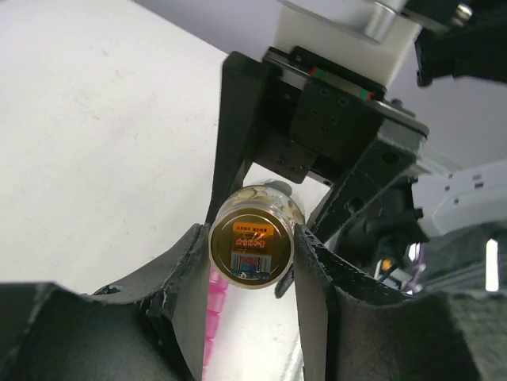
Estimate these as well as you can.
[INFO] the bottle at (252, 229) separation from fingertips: 1.1 centimeters.
